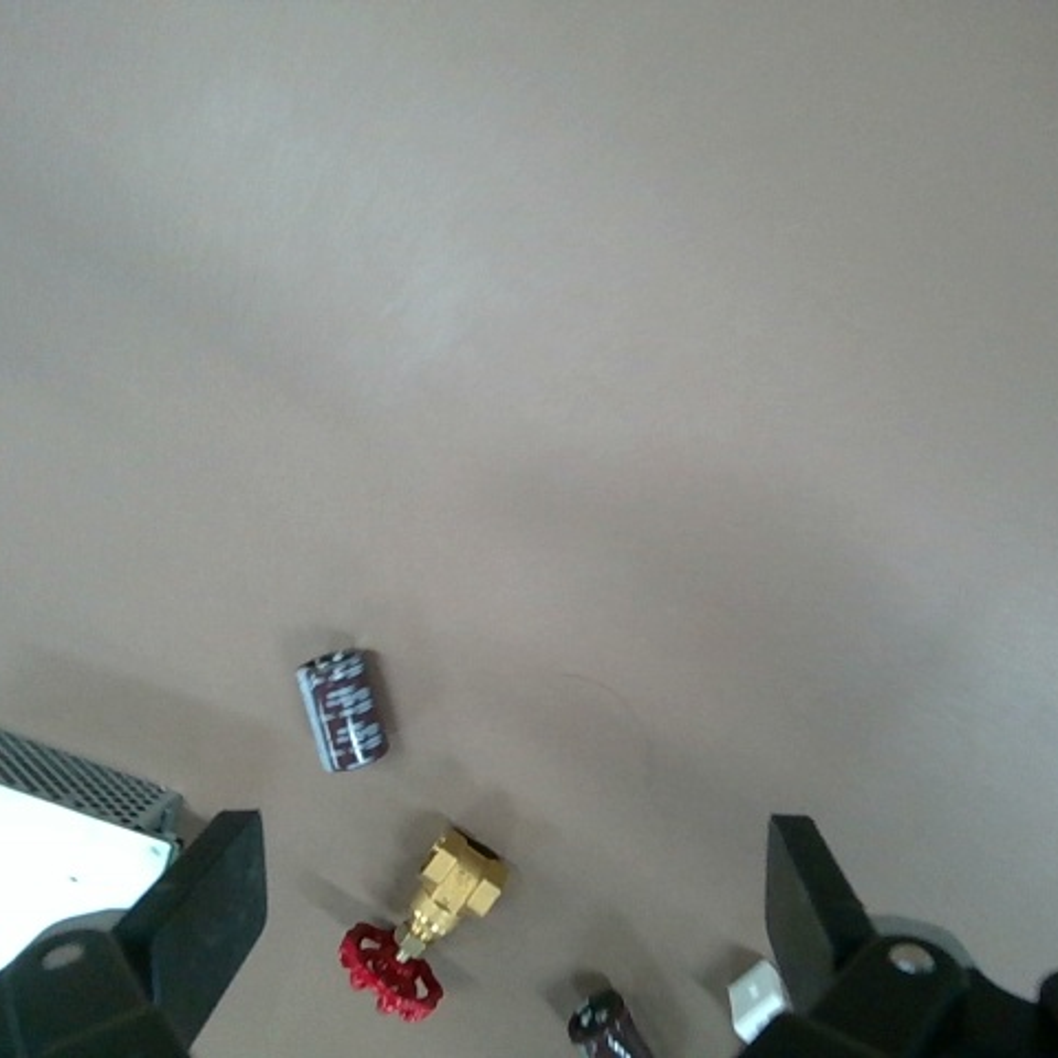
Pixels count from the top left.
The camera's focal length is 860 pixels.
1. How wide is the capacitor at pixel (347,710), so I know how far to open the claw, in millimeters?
About 29 mm, judging by the image.
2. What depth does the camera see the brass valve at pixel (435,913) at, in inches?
It's 14.6 in away.
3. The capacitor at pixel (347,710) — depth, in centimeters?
Maybe 36.4 cm.
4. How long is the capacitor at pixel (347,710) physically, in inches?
I'd say 2.0 in.
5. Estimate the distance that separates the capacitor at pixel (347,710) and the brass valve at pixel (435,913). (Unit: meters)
About 0.098 m apart.
